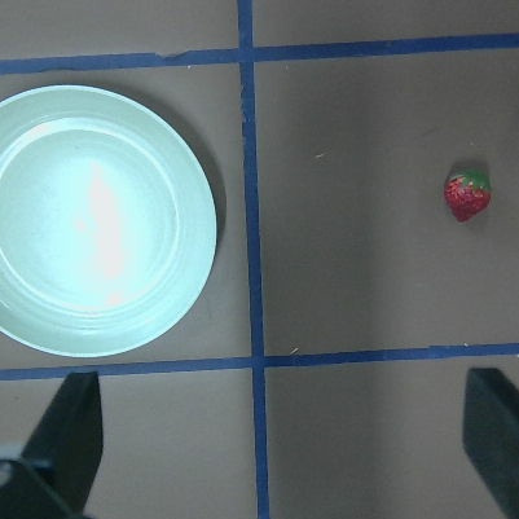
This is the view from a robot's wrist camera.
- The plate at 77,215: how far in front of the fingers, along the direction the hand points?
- Roughly 28.8cm.
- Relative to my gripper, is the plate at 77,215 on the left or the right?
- Left.
